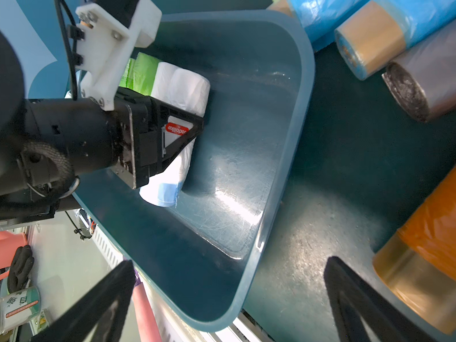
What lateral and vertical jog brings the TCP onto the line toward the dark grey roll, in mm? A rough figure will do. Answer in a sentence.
Shift 126 mm to the right and 82 mm up.
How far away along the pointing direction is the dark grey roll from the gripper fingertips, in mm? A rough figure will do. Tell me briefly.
The dark grey roll: 63 mm.
